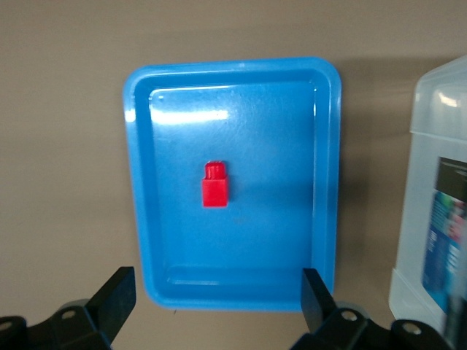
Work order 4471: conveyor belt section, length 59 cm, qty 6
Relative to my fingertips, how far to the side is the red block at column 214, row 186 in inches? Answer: left: 0.6 in
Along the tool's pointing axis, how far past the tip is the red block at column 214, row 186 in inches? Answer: 7.7 in
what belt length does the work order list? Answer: 59 cm
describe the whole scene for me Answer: A blue tray sits on a plain beige surface with a small red block inside it. Two black gripper fingers reach in from the bottom edge. A clear plastic container with a colourful label is partly visible on the right.
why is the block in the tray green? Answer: It's not green, it's red
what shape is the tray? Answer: Rectangular with rounded corners
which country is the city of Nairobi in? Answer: Nairobi is in Kenya.
